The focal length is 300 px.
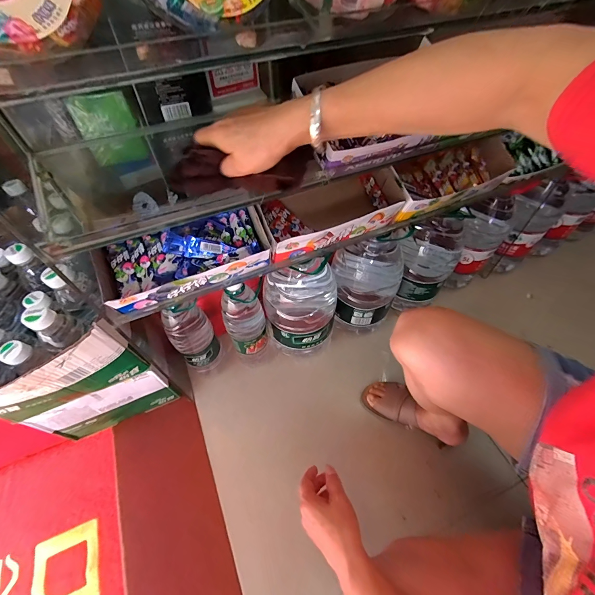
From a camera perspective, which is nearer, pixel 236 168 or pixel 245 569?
pixel 236 168

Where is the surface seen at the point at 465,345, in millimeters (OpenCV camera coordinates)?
(206, 59, 370)

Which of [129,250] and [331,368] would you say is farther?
[331,368]

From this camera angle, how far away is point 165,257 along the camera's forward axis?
1.472ft

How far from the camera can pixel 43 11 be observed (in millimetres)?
196

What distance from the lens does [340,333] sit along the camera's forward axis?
0.832 metres

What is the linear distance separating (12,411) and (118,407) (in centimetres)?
18.0

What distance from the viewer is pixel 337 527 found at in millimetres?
368

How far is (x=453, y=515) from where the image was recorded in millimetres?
615

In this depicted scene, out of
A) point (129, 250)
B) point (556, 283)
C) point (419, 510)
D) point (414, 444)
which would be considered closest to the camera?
point (129, 250)

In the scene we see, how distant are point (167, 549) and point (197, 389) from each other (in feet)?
1.050

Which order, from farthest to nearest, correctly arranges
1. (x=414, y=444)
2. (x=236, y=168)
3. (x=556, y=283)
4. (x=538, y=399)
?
1. (x=556, y=283)
2. (x=414, y=444)
3. (x=538, y=399)
4. (x=236, y=168)

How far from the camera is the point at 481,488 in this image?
633 mm

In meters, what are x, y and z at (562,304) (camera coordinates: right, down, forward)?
(0.772, 0.022, 0.879)

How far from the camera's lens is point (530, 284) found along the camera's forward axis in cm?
91.7

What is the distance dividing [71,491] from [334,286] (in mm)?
885

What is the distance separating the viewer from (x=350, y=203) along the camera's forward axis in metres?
0.594

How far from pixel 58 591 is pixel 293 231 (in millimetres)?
974

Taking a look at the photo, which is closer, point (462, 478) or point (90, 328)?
point (90, 328)

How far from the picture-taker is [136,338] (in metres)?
0.628

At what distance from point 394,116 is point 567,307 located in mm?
945

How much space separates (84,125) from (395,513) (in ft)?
2.922

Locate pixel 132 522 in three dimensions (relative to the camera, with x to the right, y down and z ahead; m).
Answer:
(-0.339, 0.463, 0.622)
